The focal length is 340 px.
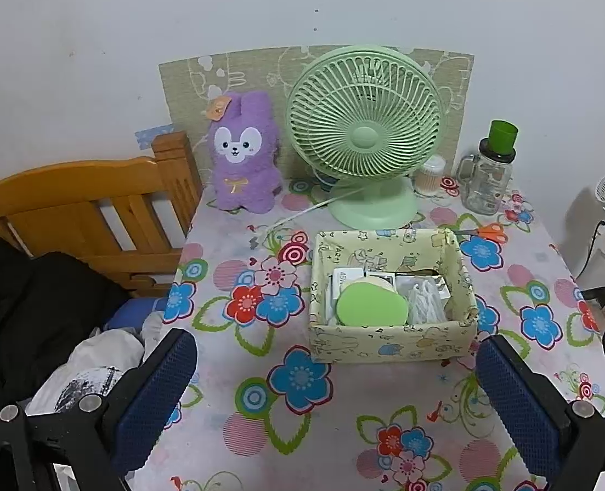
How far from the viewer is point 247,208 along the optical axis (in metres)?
0.653

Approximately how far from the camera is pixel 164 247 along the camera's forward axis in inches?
32.69

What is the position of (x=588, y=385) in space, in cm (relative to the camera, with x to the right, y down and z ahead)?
(41.9, 21.7, 33.3)

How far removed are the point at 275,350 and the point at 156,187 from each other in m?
0.452

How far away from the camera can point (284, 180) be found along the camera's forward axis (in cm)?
72.2

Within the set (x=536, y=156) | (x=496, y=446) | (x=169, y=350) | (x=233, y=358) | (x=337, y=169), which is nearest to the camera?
(x=169, y=350)

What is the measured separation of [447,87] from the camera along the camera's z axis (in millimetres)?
562

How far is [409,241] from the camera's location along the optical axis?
45.7 cm

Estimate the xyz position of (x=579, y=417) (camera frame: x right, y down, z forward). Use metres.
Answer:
(0.065, 0.043, 0.052)

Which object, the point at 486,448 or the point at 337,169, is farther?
the point at 337,169

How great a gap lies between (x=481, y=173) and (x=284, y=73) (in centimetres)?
40.9

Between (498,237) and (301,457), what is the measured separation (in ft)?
1.671

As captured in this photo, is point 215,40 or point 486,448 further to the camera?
point 215,40

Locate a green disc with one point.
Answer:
(372, 304)

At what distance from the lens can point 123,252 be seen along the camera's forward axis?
0.858m

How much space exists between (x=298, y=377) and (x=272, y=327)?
0.087 meters

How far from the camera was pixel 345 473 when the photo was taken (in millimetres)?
326

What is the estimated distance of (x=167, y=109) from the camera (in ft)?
1.974
